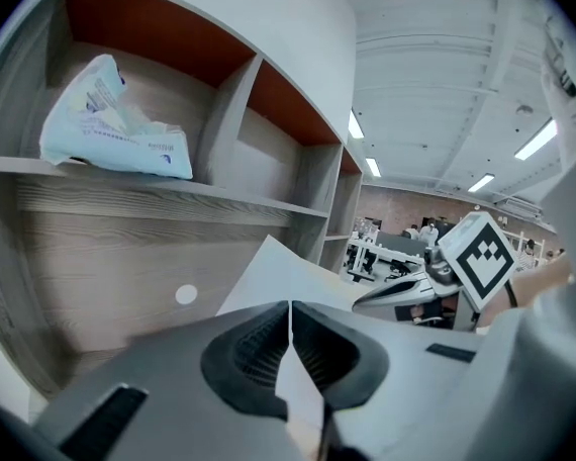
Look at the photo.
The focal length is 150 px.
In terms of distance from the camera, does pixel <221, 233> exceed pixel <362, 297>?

Yes.

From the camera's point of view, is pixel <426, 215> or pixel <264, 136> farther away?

Pixel <426, 215>.

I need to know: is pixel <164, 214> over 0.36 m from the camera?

No.

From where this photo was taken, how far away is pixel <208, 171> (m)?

Approx. 0.185 m.

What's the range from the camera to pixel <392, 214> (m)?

Approx. 4.361 m.

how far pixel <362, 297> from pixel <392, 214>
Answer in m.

Approx. 5.346 m.

